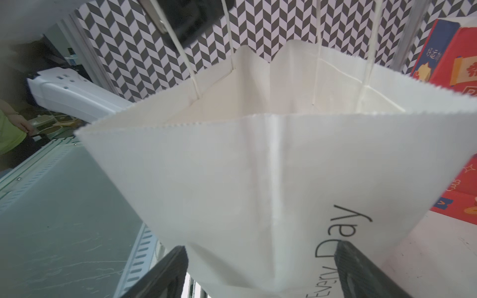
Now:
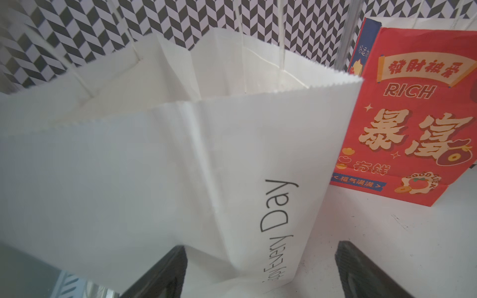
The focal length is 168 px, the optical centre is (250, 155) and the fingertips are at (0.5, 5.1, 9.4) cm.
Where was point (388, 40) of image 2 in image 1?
[468, 40]
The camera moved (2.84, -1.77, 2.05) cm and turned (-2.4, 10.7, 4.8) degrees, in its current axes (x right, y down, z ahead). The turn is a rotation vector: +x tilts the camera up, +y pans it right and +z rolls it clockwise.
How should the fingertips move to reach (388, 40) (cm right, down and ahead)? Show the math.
Match in image 1: (468, 40)
Lens distortion: small
Without the rotation = (468, 40) rotated by (2.4, -10.7, -4.8) degrees = (396, 38)
Disparity in x = 396 − 388 = 8 px, too small to triangulate
Estimated depth ≈ 20.3 cm
Right of the camera ≈ 16.7 cm
Down from the camera ≈ -13.2 cm
From the fingertips = (right, down, depth) − fingertips = (16.7, -13.2, 20.3) − (0.5, 5.1, 9.4) = (16.2, -18.3, 10.9) cm
Between the fingers? no
